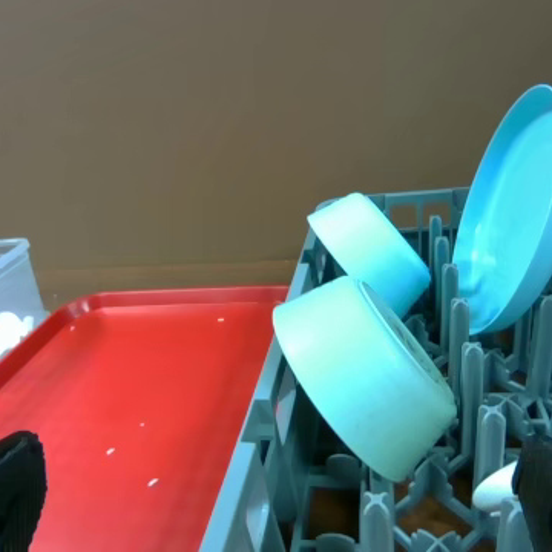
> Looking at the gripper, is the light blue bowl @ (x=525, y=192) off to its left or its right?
Right.
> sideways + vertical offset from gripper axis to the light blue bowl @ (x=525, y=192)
Right 19.1 cm, down 3.2 cm.
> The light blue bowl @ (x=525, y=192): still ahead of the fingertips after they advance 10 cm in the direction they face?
Yes.
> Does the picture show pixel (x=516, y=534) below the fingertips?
Yes.
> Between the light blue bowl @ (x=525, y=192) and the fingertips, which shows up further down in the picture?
The fingertips.
